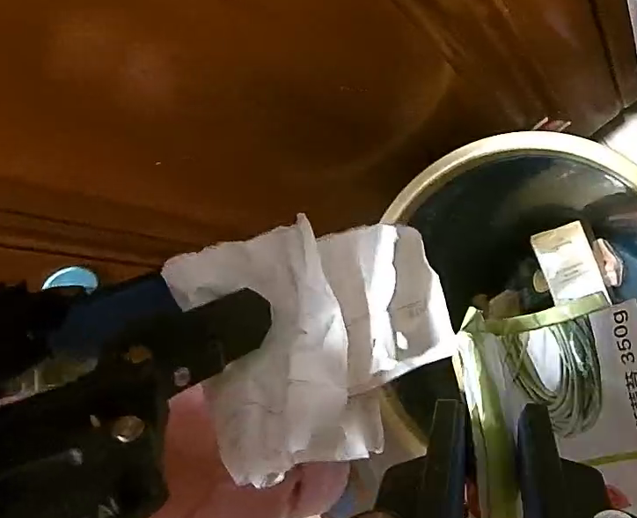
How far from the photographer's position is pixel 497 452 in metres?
0.117

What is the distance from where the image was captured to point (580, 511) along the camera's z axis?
0.271ft

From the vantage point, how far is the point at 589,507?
0.272 feet

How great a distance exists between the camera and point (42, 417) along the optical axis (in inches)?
3.91
